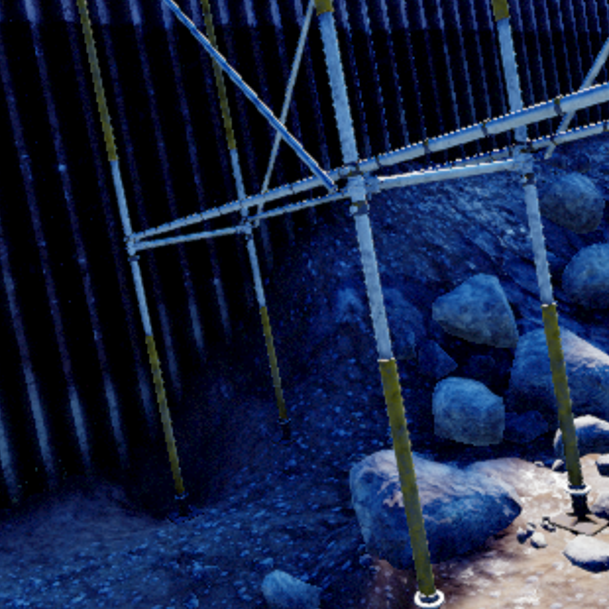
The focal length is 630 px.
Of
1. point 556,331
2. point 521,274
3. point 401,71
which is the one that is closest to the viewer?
point 556,331

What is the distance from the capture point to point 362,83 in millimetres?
11677

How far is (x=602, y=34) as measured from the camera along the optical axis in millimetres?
15910

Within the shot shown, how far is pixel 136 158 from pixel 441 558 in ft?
22.8

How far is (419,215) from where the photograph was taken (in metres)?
11.1

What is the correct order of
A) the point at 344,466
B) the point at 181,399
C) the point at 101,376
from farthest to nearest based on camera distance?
the point at 181,399
the point at 101,376
the point at 344,466

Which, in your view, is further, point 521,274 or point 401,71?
point 401,71

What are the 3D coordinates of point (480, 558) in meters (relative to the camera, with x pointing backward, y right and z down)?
(-4.66, 1.25, 1.82)

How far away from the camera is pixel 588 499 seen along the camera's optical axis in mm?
4951

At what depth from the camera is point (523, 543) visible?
4.64 metres

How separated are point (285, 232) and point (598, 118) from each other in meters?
9.60

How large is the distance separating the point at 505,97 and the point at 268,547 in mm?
11535

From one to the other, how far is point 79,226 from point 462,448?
19.1 ft

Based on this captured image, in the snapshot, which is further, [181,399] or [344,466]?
[181,399]

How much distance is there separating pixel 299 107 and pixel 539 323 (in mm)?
5354

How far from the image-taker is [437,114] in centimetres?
1254

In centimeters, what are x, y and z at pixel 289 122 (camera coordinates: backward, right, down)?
(-1064, -28, -313)

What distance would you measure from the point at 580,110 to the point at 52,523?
14.4 meters

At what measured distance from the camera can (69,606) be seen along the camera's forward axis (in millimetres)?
5556

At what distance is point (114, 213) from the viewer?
9.00m

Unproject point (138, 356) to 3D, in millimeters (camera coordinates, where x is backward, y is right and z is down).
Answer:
(-9130, -2451, 744)

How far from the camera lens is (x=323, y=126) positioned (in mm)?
11138
